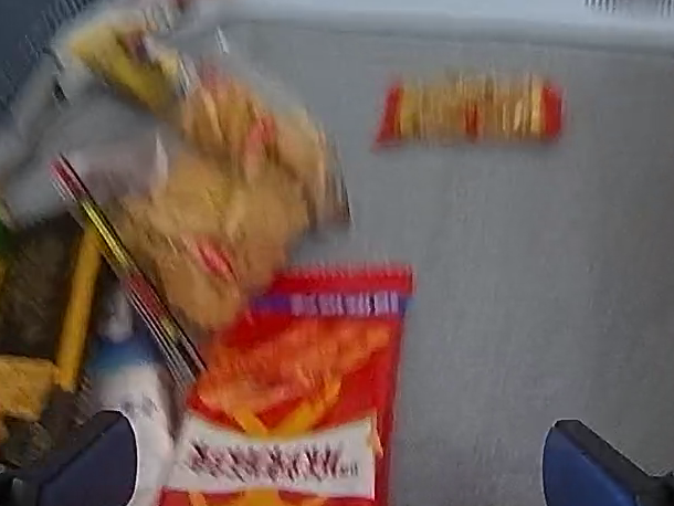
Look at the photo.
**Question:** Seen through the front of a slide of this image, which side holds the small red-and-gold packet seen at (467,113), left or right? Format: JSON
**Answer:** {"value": "right"}

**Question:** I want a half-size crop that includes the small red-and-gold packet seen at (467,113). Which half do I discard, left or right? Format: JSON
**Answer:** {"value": "left"}

